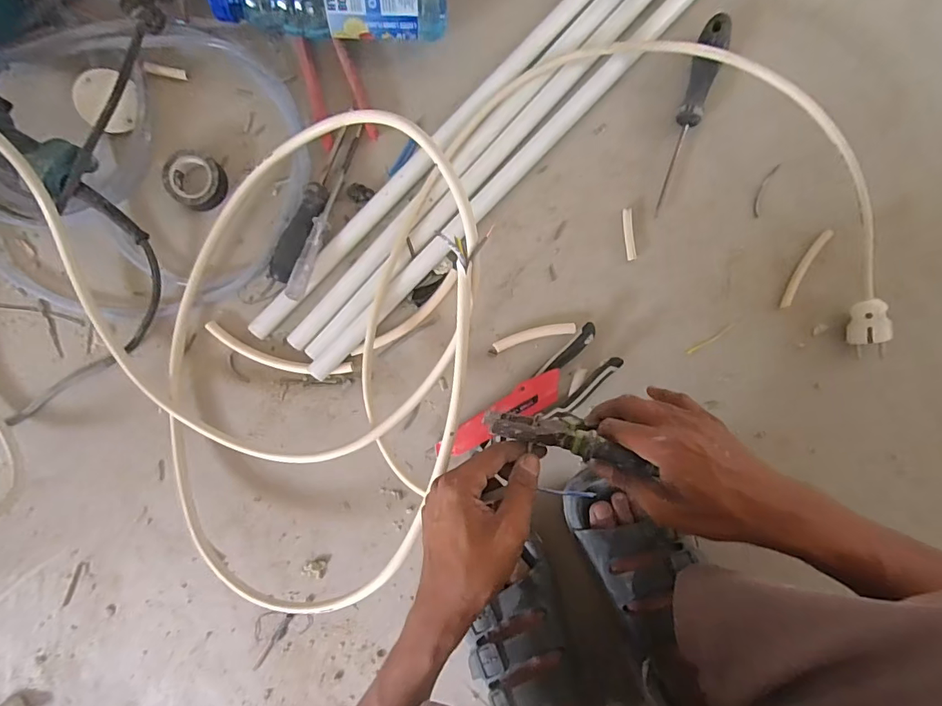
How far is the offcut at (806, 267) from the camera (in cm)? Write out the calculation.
Endpoints: (828, 229), (779, 308)
Real span ≈ 9.7 cm
Span in the image = √((828 - 779)² + (308 - 229)²) = 93 px
Focal length ≈ 470 px
Depth = focal length × real span / span in the image = 470 × 9.7 / 93 = 49.0 cm
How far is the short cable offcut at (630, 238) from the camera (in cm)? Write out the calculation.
Endpoints: (625, 207), (631, 262)
Real span ≈ 5.7 cm
Span in the image = √((631 - 625)² + (262 - 207)²) = 55 px
Depth = focal length × real span / span in the image = 470 × 5.7 / 55 = 48.7 cm
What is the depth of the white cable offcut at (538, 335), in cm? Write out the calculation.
Endpoints: (490, 347), (576, 325)
Real span ≈ 9.4 cm
Span in the image = √((576 - 490)² + (347 - 325)²) = 89 px
Depth = focal length × real span / span in the image = 470 × 9.4 / 89 = 49.6 cm
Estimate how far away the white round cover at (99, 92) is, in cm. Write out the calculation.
Endpoints: (72, 101), (139, 101)
Real span ≈ 6.9 cm
Span in the image = 139 - 72 = 67 px
Depth = focal length × real span / span in the image = 470 × 6.9 / 67 = 48.4 cm
